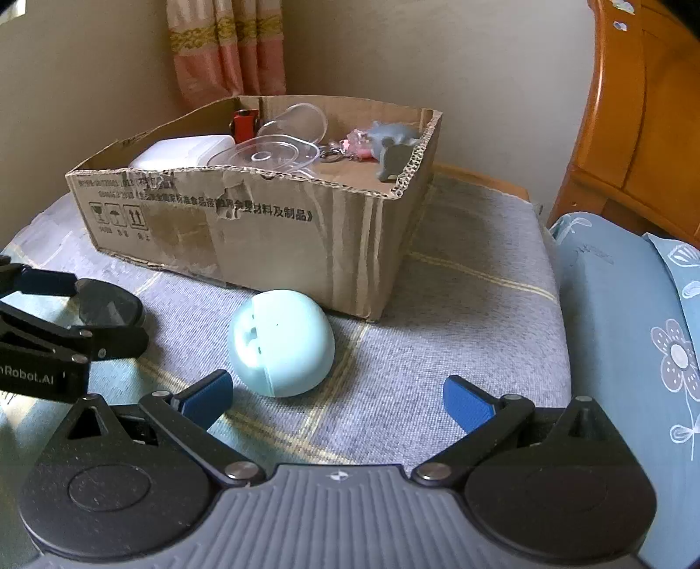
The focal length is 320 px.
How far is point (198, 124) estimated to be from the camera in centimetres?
30.0

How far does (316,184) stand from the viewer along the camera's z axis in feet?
0.42

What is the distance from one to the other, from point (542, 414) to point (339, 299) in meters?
0.11

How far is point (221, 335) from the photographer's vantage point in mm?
172

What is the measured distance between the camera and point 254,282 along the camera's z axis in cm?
18.2

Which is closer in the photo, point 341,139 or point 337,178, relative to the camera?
point 337,178

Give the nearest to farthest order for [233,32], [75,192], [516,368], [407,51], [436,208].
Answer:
[516,368] → [75,192] → [436,208] → [233,32] → [407,51]

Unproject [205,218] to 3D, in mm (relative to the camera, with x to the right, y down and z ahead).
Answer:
(-71, -43, 160)

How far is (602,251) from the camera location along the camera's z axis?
1.381 ft

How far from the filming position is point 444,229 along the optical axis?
251 mm

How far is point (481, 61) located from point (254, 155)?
2.319 ft

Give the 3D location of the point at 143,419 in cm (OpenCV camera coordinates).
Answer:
(-5.5, 3.3, 7.5)

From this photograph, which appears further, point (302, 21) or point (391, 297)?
point (302, 21)

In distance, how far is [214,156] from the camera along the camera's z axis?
21.8 centimetres

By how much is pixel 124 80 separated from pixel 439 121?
0.65m

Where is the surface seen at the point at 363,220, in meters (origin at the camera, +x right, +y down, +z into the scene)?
(0.010, -0.033, 0.133)

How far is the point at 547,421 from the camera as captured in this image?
7.4cm

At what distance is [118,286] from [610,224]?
787mm

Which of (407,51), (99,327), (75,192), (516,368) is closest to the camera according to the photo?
(99,327)

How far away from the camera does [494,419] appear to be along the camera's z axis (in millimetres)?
75

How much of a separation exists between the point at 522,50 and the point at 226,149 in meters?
0.74

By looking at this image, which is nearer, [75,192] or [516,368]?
[516,368]

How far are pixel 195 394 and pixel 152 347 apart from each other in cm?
8.8
